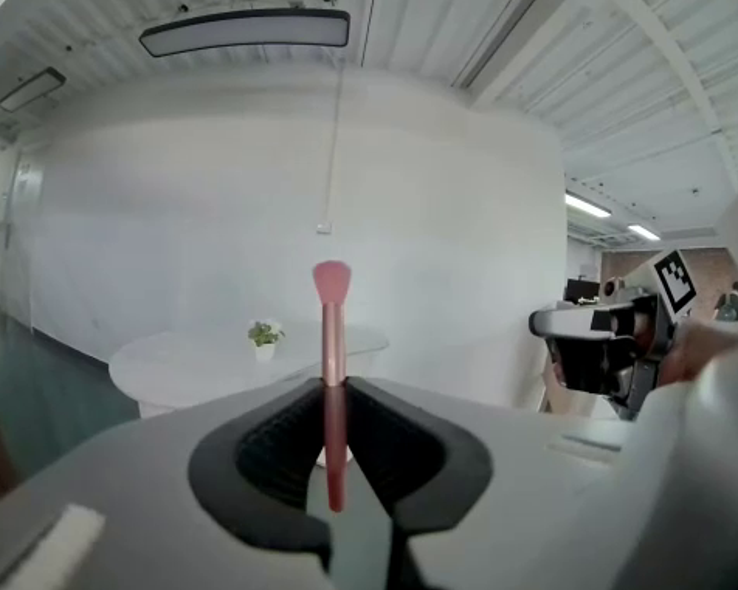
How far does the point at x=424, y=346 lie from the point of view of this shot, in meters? about 1.578 meters
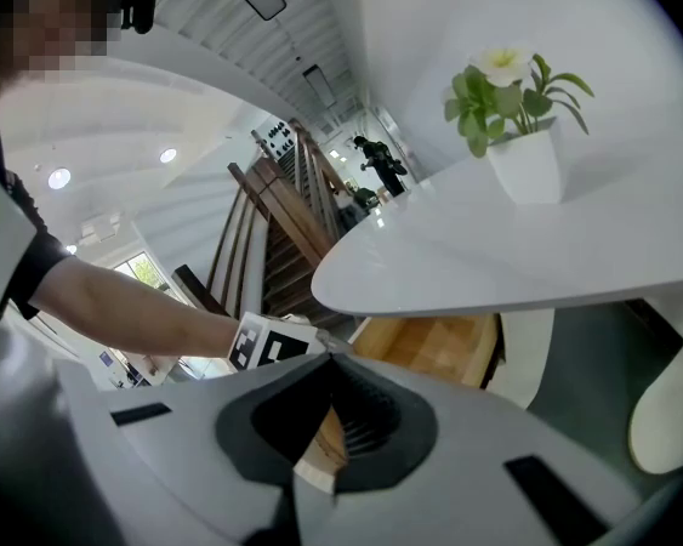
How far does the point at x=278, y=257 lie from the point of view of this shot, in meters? about 2.495 meters
